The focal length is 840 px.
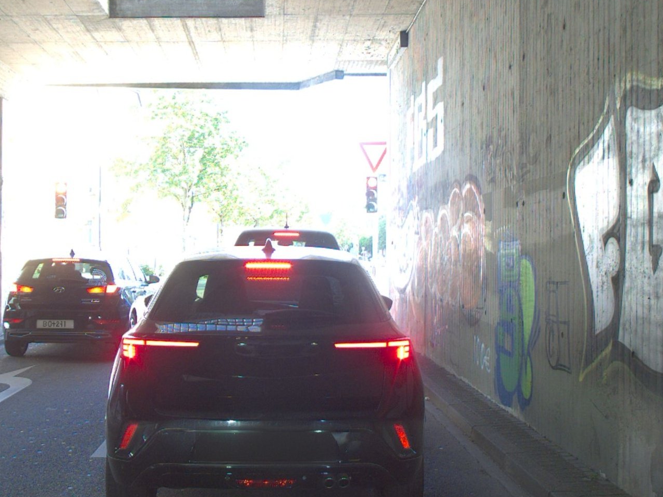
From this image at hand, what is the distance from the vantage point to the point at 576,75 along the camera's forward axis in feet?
20.4

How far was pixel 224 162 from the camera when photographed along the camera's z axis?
2201 inches

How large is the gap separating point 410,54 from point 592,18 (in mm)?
7828

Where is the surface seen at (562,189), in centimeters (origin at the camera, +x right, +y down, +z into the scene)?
(178, -43, 655)

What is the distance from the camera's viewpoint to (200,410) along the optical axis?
4314mm

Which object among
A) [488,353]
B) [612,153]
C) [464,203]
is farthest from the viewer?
[464,203]

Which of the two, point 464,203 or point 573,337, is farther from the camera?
point 464,203

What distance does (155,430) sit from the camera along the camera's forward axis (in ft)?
14.3

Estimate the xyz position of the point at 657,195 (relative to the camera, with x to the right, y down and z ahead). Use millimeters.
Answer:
(1886, -296, 4929)

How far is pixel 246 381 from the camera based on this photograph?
425 centimetres

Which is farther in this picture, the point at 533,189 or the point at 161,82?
the point at 161,82

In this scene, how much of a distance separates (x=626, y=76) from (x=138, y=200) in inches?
2096

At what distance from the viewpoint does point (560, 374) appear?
6.60m

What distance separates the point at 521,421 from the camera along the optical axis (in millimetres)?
7278

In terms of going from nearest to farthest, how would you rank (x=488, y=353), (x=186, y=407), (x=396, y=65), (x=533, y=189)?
(x=186, y=407)
(x=533, y=189)
(x=488, y=353)
(x=396, y=65)

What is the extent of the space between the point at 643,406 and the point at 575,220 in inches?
61.9

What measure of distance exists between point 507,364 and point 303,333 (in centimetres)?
403

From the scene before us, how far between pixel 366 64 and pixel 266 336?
12.3 meters

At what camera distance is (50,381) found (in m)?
9.65

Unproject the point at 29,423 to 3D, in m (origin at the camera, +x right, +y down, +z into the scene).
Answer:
(-2.66, 1.47, 7.33)

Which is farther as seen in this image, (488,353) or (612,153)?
(488,353)

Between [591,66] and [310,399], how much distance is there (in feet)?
10.4

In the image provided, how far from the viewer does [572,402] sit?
20.6 ft
